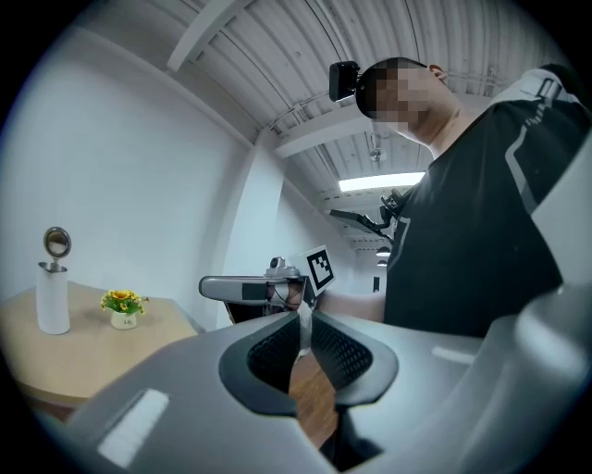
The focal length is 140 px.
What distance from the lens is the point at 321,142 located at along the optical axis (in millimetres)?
1429

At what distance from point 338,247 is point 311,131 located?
10.957ft

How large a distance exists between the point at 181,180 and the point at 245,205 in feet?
2.17

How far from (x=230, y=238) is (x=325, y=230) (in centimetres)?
257.6

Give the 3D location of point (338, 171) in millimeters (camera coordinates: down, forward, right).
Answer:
(-1195, 2319, 732)

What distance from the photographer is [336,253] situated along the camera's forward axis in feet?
13.14

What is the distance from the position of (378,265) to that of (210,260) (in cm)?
509.3

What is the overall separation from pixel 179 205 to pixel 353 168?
249.8 cm

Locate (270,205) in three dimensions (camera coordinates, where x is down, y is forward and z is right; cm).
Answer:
(-38.6, 163.4, -32.2)

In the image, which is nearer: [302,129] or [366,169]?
[302,129]

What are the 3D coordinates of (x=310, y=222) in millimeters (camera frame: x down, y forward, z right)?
(-320, 2863, 269)

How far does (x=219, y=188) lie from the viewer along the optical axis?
4.386ft

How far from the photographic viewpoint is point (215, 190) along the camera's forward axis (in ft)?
4.25

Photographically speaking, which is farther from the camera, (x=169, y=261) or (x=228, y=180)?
(x=228, y=180)

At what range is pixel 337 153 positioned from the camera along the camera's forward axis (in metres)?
1.93

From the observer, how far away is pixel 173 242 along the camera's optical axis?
97.4cm

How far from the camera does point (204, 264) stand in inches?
47.59

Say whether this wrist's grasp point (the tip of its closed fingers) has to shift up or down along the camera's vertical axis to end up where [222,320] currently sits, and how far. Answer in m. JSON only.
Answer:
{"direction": "down", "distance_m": 0.689}

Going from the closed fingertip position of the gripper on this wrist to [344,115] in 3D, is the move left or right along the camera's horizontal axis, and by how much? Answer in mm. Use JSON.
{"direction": "right", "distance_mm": 500}

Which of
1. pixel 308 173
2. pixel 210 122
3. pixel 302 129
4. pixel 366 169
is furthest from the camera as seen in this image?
pixel 308 173

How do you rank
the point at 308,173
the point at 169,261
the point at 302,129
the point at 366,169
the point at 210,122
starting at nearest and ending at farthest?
the point at 169,261, the point at 210,122, the point at 302,129, the point at 366,169, the point at 308,173

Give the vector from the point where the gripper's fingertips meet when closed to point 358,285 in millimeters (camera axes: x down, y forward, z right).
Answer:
(1694, 4631, 2232)

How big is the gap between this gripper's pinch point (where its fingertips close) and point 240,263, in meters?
1.31

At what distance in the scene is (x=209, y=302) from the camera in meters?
1.15

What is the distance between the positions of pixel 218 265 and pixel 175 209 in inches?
25.22

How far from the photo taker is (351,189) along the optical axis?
1806mm

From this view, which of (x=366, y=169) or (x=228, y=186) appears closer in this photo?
(x=228, y=186)
